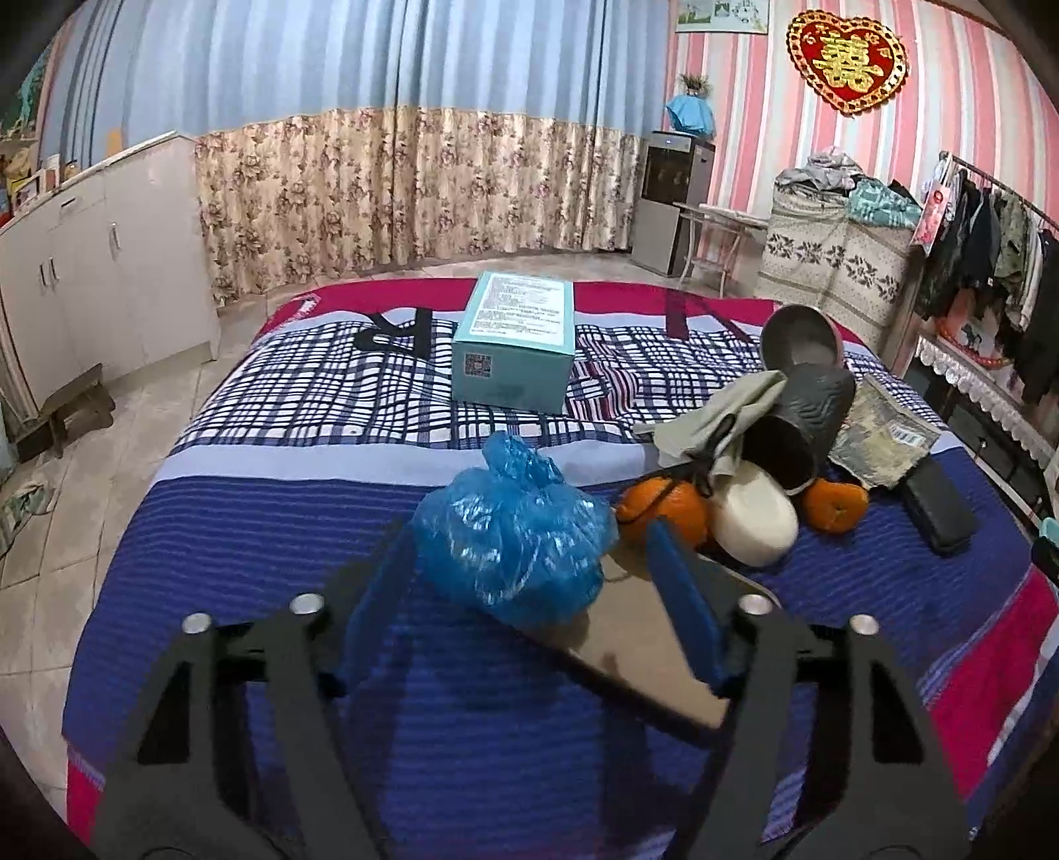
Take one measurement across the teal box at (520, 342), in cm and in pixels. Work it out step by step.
True span ≈ 6.9 cm
Edges: (456, 333), (574, 350)
Span in pixels = √((574 - 456)² + (350 - 333)²) = 119 px
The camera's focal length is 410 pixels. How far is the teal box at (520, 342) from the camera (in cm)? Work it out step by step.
Depth = focal length × true span / span in pixels = 410 × 6.9 / 119 = 23.8 cm
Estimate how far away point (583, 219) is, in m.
2.56
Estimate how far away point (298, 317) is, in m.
0.32
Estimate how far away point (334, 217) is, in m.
1.75
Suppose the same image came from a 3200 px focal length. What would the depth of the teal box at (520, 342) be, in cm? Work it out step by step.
Depth = focal length × true span / span in pixels = 3200 × 6.9 / 119 = 185.5 cm
